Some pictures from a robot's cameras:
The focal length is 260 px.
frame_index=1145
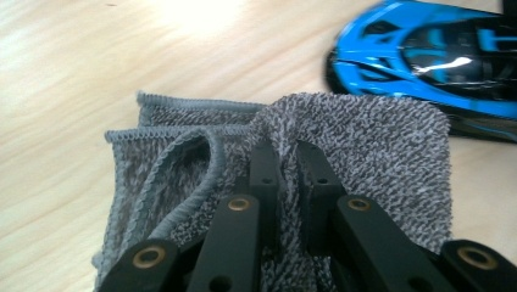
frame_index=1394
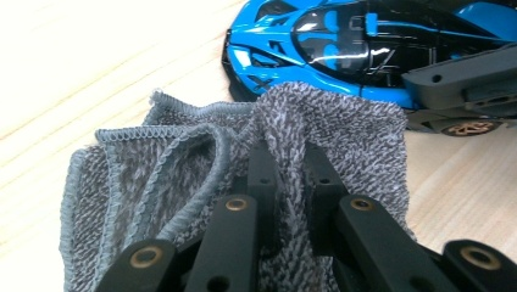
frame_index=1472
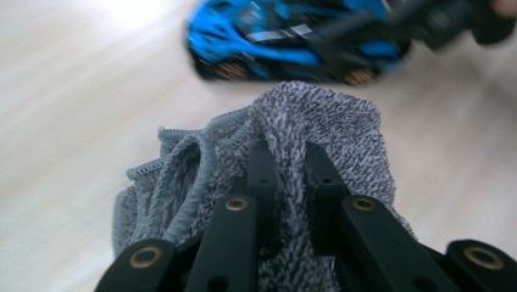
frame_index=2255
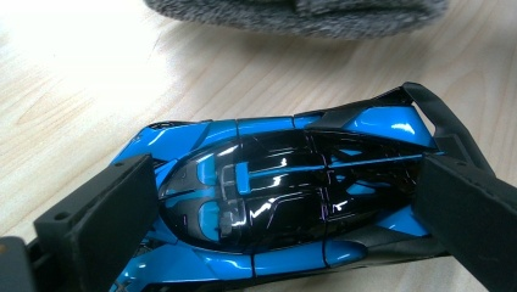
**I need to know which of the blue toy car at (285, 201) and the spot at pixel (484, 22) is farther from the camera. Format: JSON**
{"answer": "spot at pixel (484, 22)"}

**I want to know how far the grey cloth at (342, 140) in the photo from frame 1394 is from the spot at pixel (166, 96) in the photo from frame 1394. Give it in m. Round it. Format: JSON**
{"answer_m": 0.07}

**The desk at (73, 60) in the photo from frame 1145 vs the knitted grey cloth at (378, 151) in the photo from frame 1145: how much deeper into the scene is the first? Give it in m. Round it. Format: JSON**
{"answer_m": 0.07}

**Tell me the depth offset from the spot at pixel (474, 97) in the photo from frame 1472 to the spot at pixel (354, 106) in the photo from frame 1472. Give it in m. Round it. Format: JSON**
{"answer_m": -0.11}

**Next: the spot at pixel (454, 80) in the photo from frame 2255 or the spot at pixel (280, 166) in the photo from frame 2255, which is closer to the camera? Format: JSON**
{"answer": "spot at pixel (280, 166) in the photo from frame 2255"}

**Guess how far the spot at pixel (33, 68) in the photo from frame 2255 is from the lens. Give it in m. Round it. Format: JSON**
{"answer_m": 0.15}

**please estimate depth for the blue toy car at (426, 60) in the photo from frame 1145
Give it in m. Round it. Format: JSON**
{"answer_m": 0.12}

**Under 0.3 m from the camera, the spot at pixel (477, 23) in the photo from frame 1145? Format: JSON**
{"answer": true}

